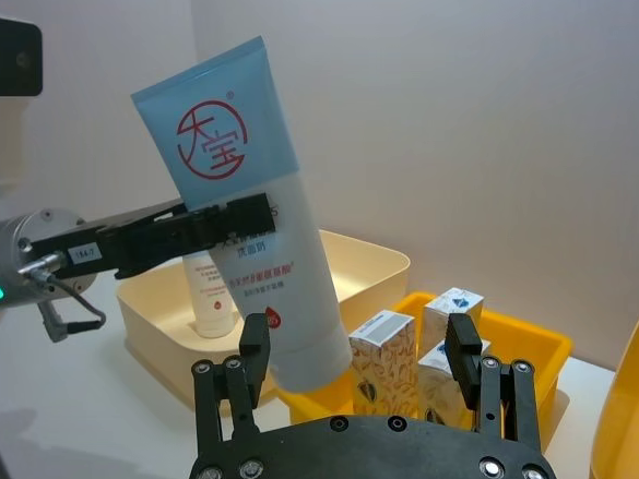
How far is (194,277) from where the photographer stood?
0.536 metres

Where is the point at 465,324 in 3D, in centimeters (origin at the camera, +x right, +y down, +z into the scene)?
(5.5, 3.2, 15.9)

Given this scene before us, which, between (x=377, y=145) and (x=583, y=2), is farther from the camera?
(x=377, y=145)

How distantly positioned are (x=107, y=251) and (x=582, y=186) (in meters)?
0.459

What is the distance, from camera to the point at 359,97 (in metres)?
0.619

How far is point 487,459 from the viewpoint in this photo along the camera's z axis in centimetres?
11.0

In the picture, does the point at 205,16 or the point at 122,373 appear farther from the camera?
the point at 205,16

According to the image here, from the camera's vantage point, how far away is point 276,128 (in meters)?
0.201

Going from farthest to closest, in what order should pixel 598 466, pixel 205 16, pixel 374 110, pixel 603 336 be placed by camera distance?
1. pixel 205 16
2. pixel 374 110
3. pixel 603 336
4. pixel 598 466

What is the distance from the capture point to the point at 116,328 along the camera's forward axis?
58.3 centimetres

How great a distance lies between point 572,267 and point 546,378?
17.9cm

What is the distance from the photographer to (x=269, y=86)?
0.196 m

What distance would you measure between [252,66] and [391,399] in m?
0.298

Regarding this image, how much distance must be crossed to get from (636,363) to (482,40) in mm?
375

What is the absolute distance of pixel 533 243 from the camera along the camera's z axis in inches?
19.82

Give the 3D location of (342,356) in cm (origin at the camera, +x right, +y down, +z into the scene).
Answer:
(1.3, 6.7, 24.5)

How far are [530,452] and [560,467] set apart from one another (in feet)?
1.052

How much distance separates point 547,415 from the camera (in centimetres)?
40.5

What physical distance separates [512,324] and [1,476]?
1.619 feet

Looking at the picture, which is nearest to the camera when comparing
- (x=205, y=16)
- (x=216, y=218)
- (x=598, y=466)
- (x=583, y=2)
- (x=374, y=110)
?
(x=216, y=218)

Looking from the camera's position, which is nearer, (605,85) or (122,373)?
(605,85)

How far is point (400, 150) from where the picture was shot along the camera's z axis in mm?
597

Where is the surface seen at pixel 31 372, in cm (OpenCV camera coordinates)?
(-33.3, 15.4, 50.1)
